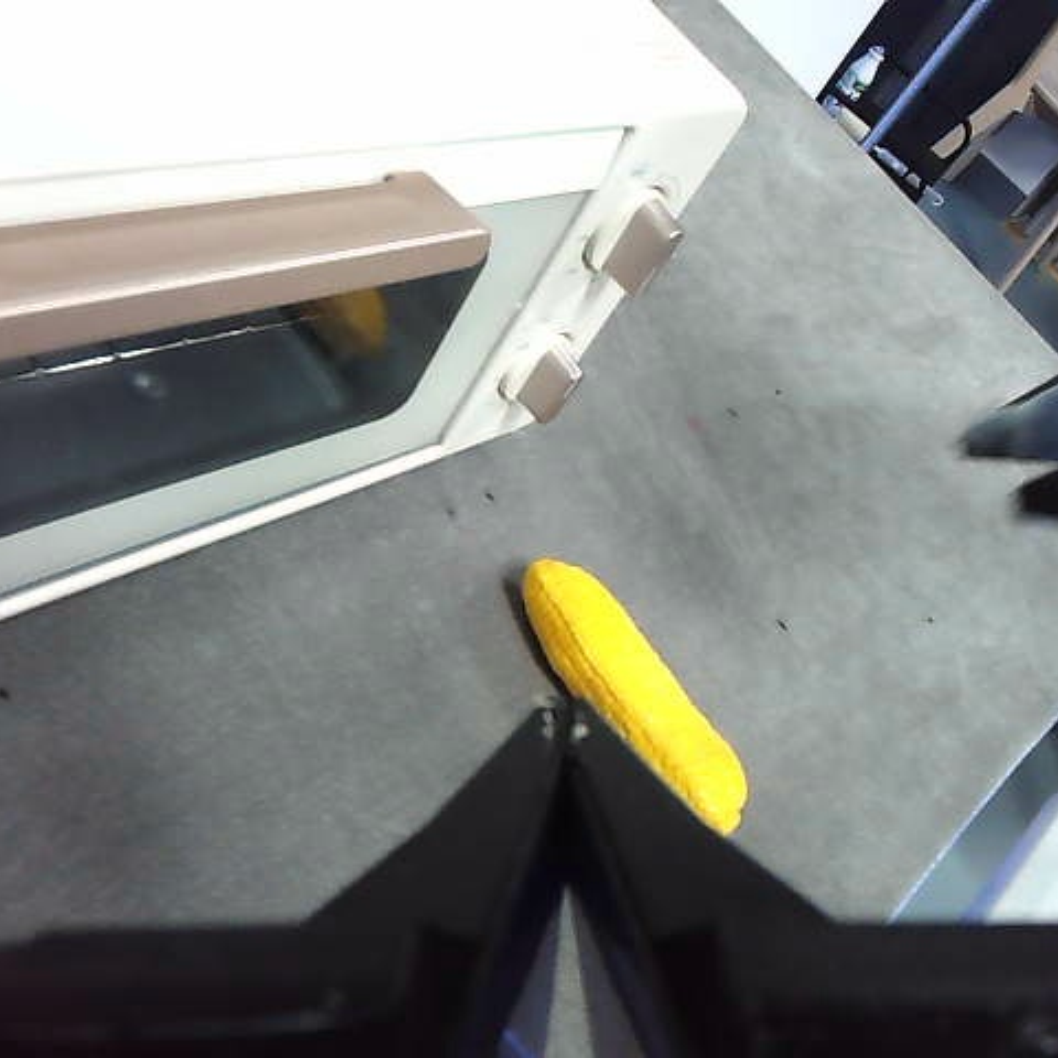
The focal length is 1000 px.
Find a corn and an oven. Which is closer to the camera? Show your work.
Corn: at (633, 691), depth ≈ 39.7 cm
Oven: at (294, 142), depth ≈ 22.1 cm
Depths: 22.1 < 39.7
Closer: oven
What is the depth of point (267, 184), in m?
0.223
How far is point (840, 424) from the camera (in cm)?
65.6
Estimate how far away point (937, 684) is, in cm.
54.9
